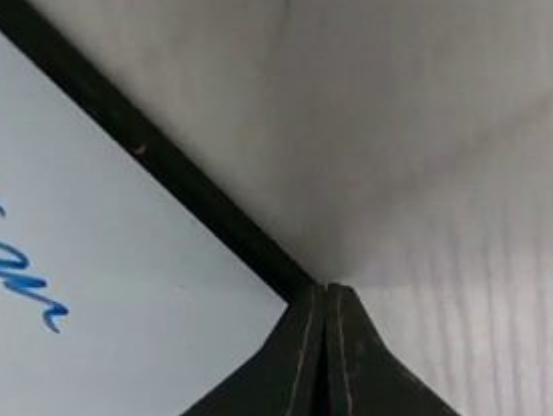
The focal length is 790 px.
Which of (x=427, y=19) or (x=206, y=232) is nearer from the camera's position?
(x=427, y=19)

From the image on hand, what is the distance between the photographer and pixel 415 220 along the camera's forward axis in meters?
0.145

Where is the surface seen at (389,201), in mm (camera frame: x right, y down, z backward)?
(21, -1, -144)

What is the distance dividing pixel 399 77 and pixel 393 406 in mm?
63

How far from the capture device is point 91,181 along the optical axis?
0.153 meters

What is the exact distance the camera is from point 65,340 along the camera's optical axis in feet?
0.581

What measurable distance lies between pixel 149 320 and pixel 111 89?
0.174 feet

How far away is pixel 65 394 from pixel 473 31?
0.125 metres

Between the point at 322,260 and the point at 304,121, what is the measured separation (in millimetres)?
30

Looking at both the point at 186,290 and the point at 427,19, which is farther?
the point at 186,290

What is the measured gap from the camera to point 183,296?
6.47 inches

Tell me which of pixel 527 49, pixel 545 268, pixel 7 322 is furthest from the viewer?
pixel 7 322

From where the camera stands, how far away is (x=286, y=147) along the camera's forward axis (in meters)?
0.142

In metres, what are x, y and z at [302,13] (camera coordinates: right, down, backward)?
(0.004, -0.032, -0.129)

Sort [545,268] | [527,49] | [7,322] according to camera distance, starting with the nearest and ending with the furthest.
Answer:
[527,49]
[545,268]
[7,322]

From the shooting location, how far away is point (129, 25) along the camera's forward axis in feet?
0.446

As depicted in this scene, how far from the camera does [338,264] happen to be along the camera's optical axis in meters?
0.154

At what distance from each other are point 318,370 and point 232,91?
55 mm

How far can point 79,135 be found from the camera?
0.148 meters

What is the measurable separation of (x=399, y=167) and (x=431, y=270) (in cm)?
2.3

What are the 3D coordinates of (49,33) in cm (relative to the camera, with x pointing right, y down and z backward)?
(-3.9, -3.0, -13.9)

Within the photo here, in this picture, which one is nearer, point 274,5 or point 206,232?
point 274,5

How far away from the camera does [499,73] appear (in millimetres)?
127
